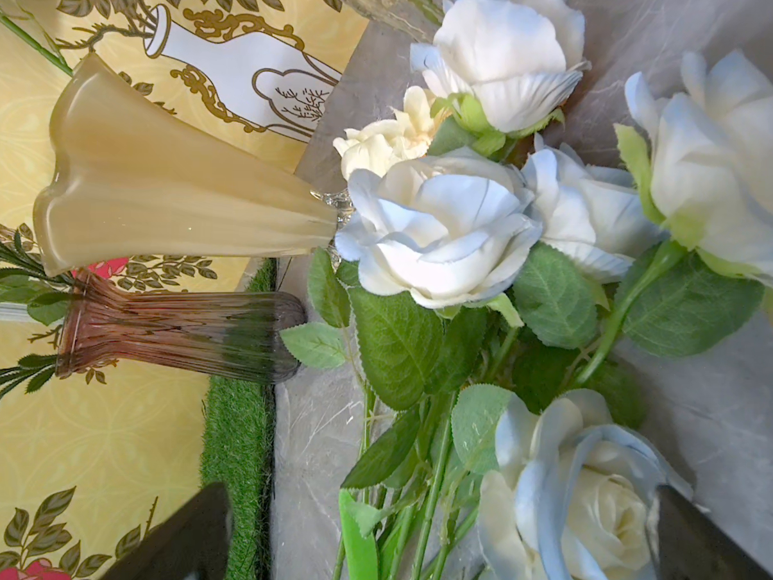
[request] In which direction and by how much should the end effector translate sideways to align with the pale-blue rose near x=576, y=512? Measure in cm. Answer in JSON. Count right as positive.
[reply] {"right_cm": 4.9}
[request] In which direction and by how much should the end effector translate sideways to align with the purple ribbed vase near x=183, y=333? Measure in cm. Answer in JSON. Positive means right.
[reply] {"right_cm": -25.7}
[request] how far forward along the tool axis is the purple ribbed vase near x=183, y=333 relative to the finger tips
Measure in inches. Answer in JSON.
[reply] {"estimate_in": 11.8}
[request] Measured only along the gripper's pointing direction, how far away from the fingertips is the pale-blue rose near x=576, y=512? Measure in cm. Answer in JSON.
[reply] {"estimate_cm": 3.6}
